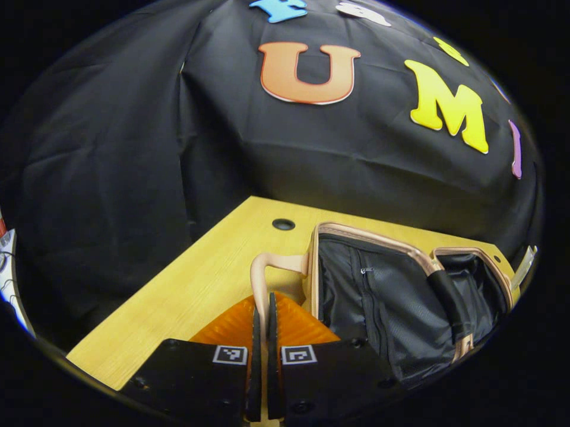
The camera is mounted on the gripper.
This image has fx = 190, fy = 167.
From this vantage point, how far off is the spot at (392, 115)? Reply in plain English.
The z-distance from the camera to the spot at (392, 115) is 0.368 metres.
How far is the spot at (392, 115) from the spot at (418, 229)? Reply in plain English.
The vector from the spot at (392, 115) to the spot at (418, 229) has a length of 0.381 metres.
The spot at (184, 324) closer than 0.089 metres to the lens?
No
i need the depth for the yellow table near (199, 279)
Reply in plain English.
The range from the camera to the yellow table near (199, 279) is 0.218 metres.
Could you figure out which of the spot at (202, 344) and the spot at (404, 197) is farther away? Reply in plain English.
Between the spot at (202, 344) and the spot at (404, 197), the object deeper in the scene is the spot at (404, 197).
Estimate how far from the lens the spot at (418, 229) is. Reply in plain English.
Looking through the camera, the spot at (418, 229) is about 0.486 metres away.
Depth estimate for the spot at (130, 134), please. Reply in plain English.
Looking through the camera, the spot at (130, 134) is about 0.396 metres away.
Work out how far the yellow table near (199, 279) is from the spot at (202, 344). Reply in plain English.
Taking depth into account, the yellow table near (199, 279) and the spot at (202, 344) are 0.175 metres apart.
